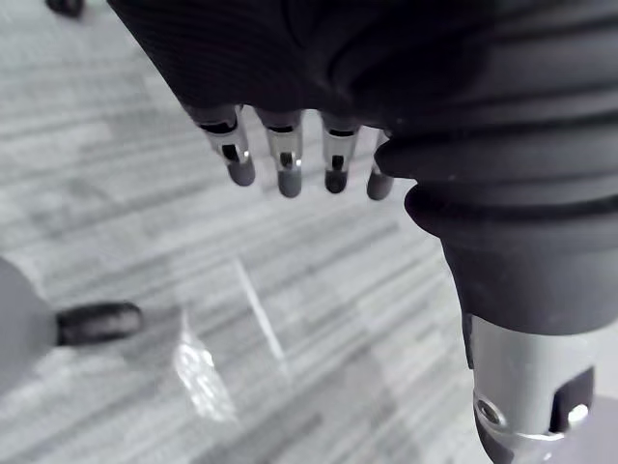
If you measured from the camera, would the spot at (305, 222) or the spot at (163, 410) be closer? The spot at (163, 410)
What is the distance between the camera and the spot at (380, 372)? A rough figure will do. 74 centimeters
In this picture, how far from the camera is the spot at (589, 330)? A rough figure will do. 7 centimeters
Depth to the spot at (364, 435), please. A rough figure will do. 70 centimeters
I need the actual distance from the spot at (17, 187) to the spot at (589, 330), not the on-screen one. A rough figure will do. 69 centimeters
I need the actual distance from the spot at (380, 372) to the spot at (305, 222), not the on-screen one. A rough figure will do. 42 centimeters
